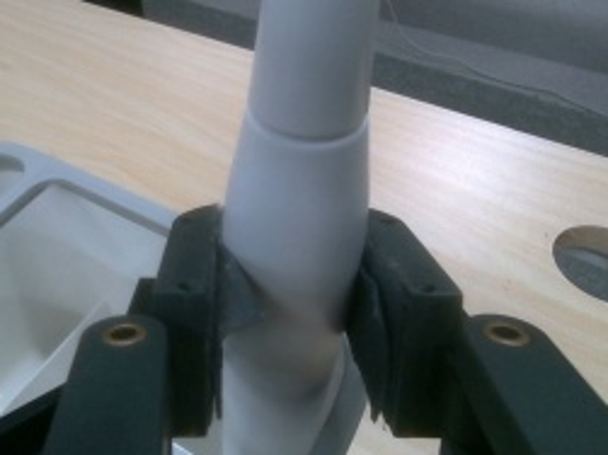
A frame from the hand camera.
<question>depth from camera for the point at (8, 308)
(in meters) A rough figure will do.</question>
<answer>0.19</answer>
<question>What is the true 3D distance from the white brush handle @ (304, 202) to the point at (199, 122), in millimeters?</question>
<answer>286</answer>
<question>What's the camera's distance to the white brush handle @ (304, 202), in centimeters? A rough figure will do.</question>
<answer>8</answer>
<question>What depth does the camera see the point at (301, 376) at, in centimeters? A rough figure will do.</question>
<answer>10</answer>
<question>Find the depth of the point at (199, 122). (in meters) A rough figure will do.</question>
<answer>0.35</answer>
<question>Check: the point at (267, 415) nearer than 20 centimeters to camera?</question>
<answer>yes</answer>
